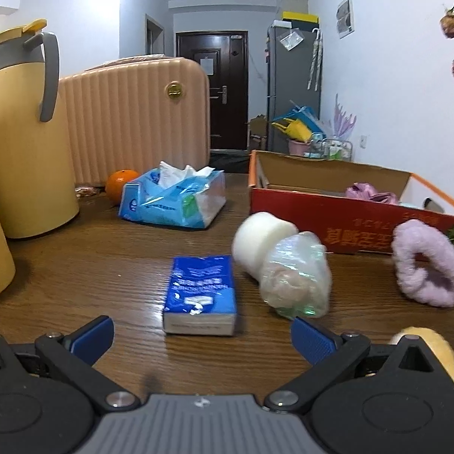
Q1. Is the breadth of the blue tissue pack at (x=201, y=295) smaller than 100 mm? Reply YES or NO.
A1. YES

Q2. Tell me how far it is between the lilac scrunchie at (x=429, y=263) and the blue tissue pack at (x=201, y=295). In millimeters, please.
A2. 237 mm

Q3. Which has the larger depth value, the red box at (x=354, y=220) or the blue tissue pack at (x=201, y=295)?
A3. the red box

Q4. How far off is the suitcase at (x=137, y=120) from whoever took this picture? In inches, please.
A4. 16.8 in

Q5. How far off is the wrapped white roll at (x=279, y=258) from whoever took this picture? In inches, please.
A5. 8.0 in

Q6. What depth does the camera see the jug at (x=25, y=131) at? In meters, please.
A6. 0.281 m

